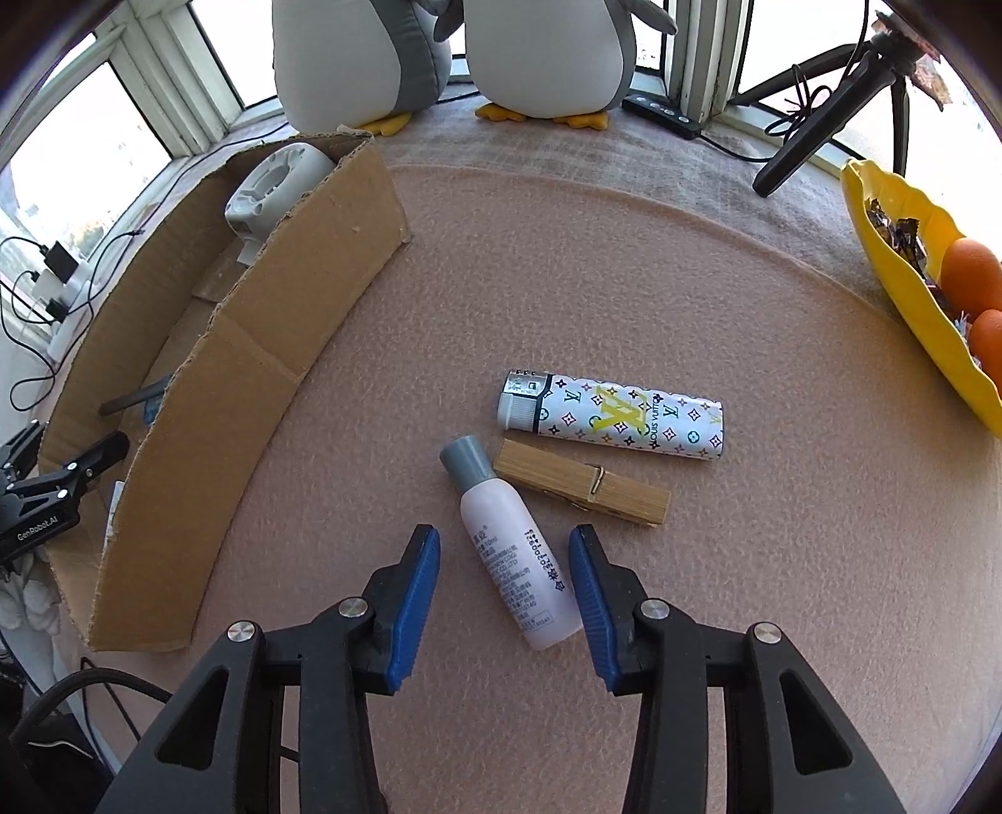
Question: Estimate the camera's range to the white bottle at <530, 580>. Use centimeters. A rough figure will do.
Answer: Measured from the camera, the white bottle at <530, 580> is 11 centimeters away.

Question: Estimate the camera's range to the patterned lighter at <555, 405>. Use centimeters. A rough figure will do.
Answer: Measured from the camera, the patterned lighter at <555, 405> is 13 centimeters away.

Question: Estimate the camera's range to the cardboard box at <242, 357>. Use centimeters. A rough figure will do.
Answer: Measured from the camera, the cardboard box at <242, 357> is 11 centimeters away.

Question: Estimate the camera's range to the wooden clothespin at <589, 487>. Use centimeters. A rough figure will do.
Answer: Measured from the camera, the wooden clothespin at <589, 487> is 12 centimeters away.

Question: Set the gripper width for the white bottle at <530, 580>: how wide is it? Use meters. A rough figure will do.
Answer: A gripper closing on the white bottle at <530, 580> needs an opening of about 0.02 meters.

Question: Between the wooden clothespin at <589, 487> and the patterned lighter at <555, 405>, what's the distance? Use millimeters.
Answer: The Euclidean distance from the wooden clothespin at <589, 487> to the patterned lighter at <555, 405> measures 30 millimeters.

